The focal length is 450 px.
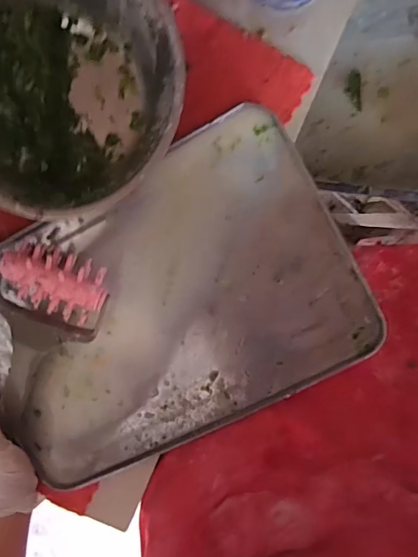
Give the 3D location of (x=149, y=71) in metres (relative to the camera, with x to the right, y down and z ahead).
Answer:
(-0.048, -0.166, 0.366)

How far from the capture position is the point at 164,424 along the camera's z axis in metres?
0.408

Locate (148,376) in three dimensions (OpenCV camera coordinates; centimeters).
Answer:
(-5.6, 9.1, 40.8)

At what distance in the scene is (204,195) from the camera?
1.277 feet

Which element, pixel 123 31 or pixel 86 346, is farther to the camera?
pixel 86 346

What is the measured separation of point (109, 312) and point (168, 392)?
0.092 m

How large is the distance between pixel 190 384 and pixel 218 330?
0.056 metres

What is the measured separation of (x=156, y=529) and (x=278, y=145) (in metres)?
0.361

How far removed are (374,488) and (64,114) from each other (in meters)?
0.409

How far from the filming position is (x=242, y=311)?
395 millimetres

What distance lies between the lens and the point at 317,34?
1.250 feet

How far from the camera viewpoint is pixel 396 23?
64.2 cm

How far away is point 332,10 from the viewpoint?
377 mm

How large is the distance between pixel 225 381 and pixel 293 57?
10.97 inches

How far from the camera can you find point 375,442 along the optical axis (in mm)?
415

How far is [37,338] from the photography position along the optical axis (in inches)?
14.47

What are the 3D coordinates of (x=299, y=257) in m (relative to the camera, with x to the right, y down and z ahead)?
(0.076, -0.017, 0.386)

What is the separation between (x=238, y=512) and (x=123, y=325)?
0.185 meters

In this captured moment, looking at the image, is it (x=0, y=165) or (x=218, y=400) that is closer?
(x=0, y=165)

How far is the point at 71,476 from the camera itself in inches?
16.79
